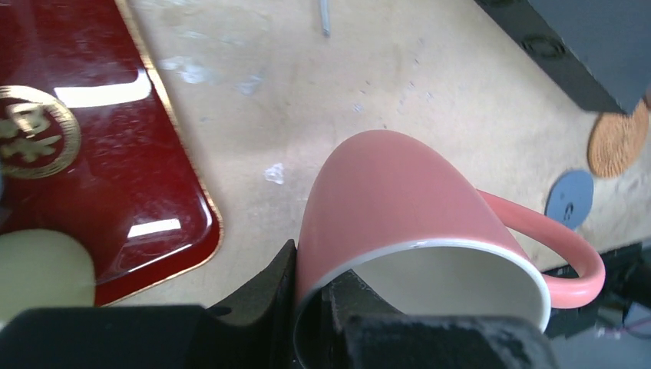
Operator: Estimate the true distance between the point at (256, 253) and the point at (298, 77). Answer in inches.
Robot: 5.8in
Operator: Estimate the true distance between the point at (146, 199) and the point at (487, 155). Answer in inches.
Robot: 12.3in
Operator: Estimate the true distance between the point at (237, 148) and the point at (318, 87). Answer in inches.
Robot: 3.1in
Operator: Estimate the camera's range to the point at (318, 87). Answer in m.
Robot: 0.255m
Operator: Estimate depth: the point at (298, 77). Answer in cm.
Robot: 24.7cm
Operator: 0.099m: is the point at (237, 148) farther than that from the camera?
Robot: yes
